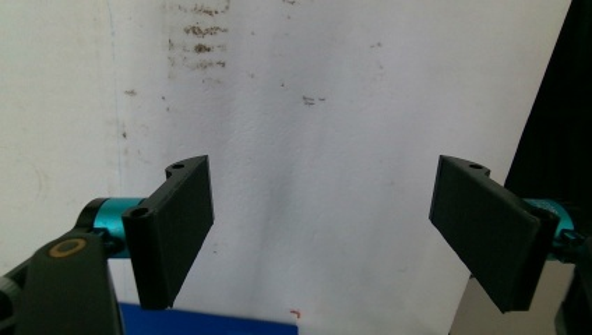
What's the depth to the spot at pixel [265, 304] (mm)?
about 272 millimeters
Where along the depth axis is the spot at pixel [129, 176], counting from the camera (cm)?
about 23.5 centimeters
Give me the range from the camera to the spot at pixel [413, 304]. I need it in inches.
about 10.8 inches
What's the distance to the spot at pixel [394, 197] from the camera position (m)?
about 0.243 meters
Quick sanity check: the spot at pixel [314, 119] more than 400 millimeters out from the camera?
no
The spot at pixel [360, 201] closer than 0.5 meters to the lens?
yes
